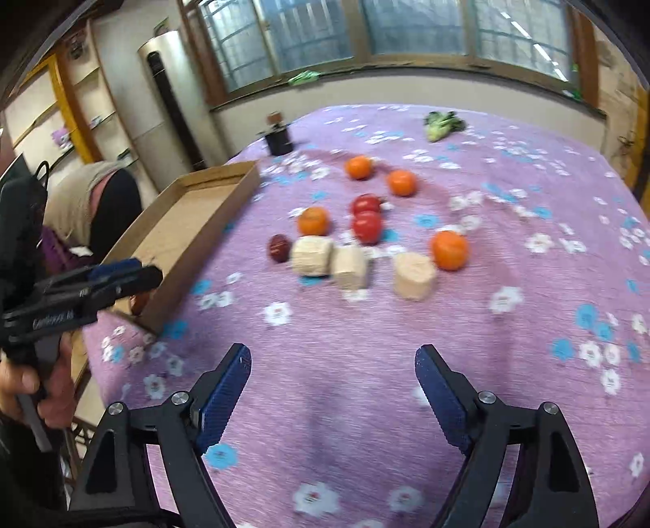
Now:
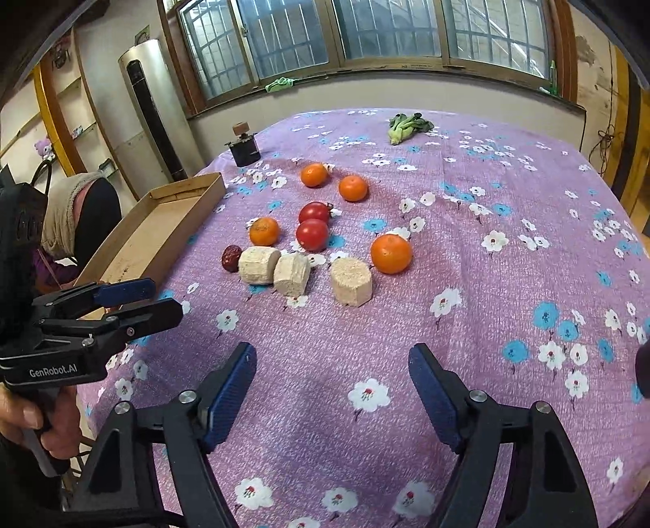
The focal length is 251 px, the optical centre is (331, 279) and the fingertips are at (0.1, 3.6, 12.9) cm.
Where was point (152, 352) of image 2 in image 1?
[188, 346]
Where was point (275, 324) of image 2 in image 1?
[333, 318]
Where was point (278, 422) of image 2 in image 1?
[343, 422]
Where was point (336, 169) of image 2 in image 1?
[379, 163]
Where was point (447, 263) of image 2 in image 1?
[504, 262]
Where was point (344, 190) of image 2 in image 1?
[393, 184]
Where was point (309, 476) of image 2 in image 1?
[375, 477]
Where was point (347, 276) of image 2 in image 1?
[413, 271]
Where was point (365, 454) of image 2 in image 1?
[431, 451]
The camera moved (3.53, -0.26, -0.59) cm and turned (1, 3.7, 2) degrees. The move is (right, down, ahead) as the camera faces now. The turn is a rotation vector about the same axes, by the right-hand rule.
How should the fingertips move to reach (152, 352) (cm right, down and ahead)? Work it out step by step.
Match in image 1: (188, 346)
Lens distortion: too large to triangulate
Depth by eye: about 19.1 cm
Right of the camera: about -17.5 cm
Down from the camera: about 7.1 cm
Offset = (right, down, depth) - fingertips = (-17.5, 7.1, 19.1) - (0.1, 3.6, 12.9) = (-17.6, 3.5, 6.2) cm
Between the fingers? no
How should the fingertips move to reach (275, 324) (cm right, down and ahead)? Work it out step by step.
Match in image 1: (333, 318)
Lens distortion: small
Corrected for the turn = (333, 318) rotated by (-1, -3.7, -2) degrees = (318, 323)
Shift in x = 318 - 275 = 43 px
Pixels from centre = 318 - 331 = -13 px
Depth = (focal length * move right - pixels from centre * move ahead) / shift = (251 * 3.53 - (-13) * (-0.59)) / 43 = (886.03 - 7.67) / 43 = 878.36 / 43 = 20.4 cm
Right of the camera: about -4.7 cm
Down from the camera: about 3.7 cm
Offset = (right, down, depth) - fingertips = (-4.7, 3.7, 20.4) - (0.1, 3.6, 12.9) = (-4.8, 0.1, 7.5) cm
Between the fingers? no
